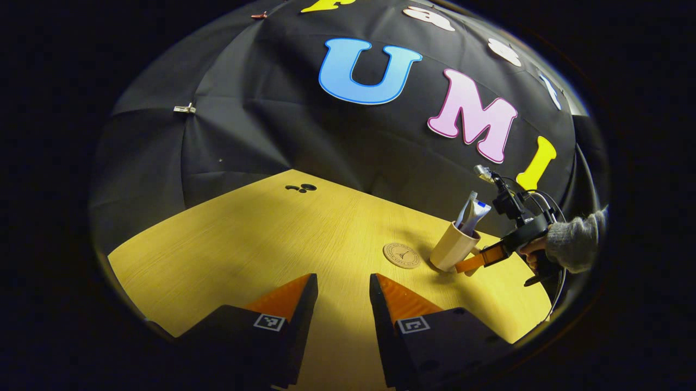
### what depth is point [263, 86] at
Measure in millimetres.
452 millimetres

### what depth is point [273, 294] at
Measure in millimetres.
102 millimetres

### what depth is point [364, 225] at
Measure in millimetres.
436 millimetres

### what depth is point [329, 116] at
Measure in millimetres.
519 millimetres

